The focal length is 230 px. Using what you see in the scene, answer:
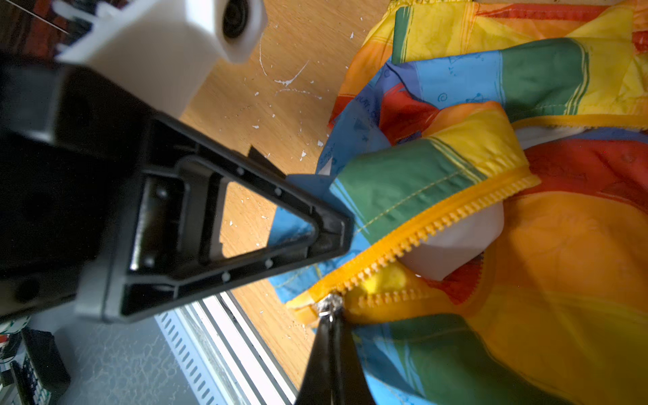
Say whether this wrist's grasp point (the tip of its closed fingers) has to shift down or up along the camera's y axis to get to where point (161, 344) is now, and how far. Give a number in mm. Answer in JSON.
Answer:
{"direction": "down", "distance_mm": 159}

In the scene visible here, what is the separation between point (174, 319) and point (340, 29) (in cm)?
45.6

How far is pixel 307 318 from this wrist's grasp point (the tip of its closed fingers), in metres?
0.009

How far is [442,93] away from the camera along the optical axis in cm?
19.7

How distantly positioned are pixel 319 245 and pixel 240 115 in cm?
31.2

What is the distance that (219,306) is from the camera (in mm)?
323

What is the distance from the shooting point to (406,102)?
0.654ft

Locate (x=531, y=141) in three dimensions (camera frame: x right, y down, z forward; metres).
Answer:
(0.172, -0.047, 0.194)

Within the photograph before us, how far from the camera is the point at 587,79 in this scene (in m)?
0.165

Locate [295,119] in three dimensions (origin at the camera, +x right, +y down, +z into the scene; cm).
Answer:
(-4.7, -10.1, 30.4)

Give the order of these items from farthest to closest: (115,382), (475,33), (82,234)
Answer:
1. (115,382)
2. (475,33)
3. (82,234)

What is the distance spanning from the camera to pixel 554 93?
17.4cm

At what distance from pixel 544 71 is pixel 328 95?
8.07 inches

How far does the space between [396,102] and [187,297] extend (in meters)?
0.198

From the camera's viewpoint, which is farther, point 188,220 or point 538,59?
point 538,59

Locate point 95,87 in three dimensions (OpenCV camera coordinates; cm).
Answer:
(-6.3, -2.9, 6.1)

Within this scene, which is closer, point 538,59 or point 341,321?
point 341,321

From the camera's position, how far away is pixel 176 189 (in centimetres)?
8.1

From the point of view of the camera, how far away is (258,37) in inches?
4.54

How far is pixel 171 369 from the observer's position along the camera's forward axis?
0.341 metres

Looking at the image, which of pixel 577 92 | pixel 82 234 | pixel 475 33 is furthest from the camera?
pixel 475 33

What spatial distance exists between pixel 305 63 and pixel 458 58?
0.640 feet

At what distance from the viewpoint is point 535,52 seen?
0.171m

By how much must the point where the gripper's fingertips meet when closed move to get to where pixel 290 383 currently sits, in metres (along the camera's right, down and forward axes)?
(-0.048, 0.159, 0.183)

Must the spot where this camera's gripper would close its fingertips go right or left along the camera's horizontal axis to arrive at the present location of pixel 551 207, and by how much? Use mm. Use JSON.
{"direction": "right", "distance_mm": 142}

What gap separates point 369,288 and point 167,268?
7.5 cm

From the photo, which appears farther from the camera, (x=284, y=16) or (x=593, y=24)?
(x=284, y=16)
